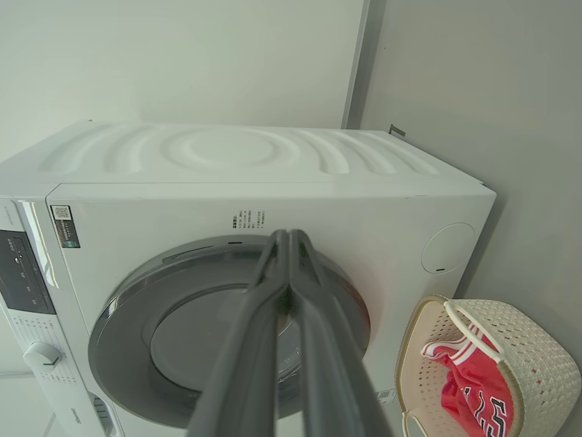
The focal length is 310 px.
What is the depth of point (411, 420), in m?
0.574
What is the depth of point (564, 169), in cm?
41.5
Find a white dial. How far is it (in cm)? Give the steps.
Location: (42, 356)
Edges: (29, 347), (54, 367)
Size in pixels = sqrt((54 - 29)^2 + (367 - 347)^2) = 32 px
True size: about 5.0 cm
Depth = focal length * true size / size in pixels = 310 * 5.0 / 32 = 48.4 cm
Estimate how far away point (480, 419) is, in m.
0.413
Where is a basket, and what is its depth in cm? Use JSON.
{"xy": [537, 367], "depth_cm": 37.6}
